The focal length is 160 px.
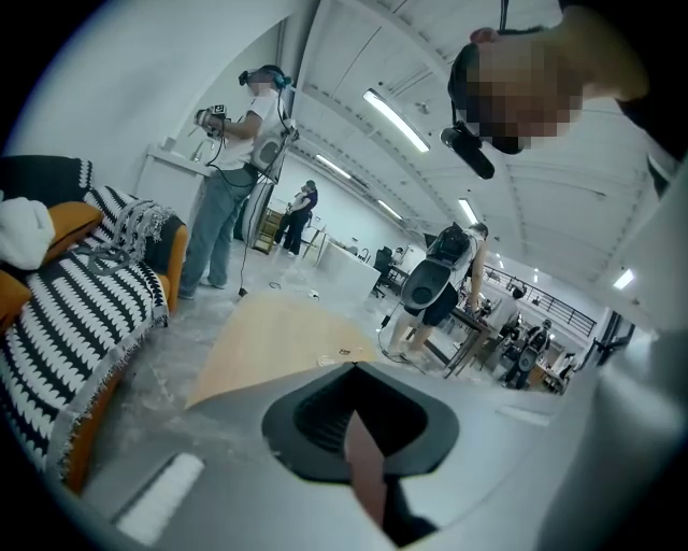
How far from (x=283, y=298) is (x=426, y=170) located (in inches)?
136.80

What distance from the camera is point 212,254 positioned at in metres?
0.936

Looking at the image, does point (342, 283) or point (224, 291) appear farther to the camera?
point (342, 283)

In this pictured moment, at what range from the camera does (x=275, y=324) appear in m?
0.429

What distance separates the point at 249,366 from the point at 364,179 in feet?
15.494

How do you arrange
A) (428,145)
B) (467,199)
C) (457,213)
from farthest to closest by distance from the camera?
1. (457,213)
2. (467,199)
3. (428,145)

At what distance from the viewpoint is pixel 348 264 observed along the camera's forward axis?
2.646m

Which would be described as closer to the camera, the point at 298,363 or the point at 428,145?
the point at 298,363

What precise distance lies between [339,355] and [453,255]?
125.2 cm

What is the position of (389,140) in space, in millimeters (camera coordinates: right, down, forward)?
(706, -2499, 2346)

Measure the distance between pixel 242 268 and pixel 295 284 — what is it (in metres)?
0.622

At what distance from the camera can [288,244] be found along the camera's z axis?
10.551ft

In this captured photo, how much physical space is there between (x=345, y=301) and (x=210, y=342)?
5.726ft

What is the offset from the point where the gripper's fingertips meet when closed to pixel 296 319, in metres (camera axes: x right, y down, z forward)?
(-0.184, 0.075, 0.397)

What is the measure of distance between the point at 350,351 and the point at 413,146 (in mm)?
3215

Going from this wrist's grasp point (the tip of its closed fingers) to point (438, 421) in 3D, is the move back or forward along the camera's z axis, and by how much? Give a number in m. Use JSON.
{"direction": "back", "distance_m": 0.064}

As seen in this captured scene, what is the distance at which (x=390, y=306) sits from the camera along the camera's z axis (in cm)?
339.4

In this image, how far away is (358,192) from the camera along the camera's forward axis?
4.303 metres

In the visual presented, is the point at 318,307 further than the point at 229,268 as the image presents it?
No

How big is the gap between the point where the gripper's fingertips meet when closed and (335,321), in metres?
0.546

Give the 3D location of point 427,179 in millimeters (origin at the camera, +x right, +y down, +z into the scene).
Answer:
(1609, -2104, 2897)

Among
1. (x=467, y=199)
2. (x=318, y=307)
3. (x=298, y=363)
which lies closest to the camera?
(x=298, y=363)

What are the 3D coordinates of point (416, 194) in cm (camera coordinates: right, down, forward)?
(169.0, -218.4, 370.4)

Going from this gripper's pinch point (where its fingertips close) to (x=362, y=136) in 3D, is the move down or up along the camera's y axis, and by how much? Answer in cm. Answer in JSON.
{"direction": "up", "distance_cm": 286.1}

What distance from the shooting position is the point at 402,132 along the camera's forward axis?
79.46 inches

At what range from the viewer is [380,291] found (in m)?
3.660

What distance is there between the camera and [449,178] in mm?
2434
